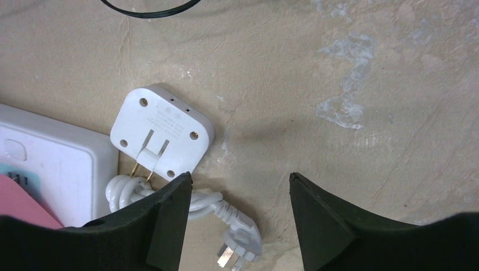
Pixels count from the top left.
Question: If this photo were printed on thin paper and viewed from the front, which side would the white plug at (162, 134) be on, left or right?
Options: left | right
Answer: left

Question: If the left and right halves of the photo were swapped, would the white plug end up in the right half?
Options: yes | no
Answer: yes

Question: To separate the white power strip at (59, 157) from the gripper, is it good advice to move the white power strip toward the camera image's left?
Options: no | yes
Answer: yes

